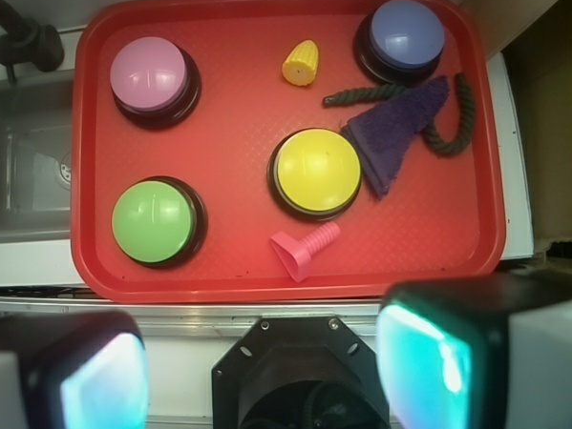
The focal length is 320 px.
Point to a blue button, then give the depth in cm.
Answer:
[404, 35], 28.9 cm

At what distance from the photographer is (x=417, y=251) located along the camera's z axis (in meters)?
0.31

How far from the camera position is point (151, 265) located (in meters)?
0.28

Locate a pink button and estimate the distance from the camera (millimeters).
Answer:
[152, 77], 271 millimeters

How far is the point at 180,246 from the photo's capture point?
263mm

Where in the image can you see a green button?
[157,220]

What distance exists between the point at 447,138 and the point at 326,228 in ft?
0.52

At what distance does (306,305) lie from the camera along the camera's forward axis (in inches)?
11.45

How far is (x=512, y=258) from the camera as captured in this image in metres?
0.32

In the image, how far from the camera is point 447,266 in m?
0.31

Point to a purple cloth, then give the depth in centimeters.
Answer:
(394, 131), 29.6 centimeters

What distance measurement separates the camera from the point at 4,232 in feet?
0.92

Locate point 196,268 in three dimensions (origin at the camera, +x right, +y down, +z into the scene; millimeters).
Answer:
(-84, 50, 289)

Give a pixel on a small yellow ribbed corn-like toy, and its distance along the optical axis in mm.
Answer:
[301,64], 291 mm

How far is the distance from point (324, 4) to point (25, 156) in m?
0.34

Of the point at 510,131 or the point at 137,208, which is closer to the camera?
the point at 137,208

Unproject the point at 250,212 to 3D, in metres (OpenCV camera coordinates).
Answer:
(-0.033, -0.002, 0.297)

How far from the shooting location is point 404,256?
304 millimetres

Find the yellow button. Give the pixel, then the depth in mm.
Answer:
(315, 173), 274 mm

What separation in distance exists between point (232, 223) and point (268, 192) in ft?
0.15

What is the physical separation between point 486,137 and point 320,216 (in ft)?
0.62
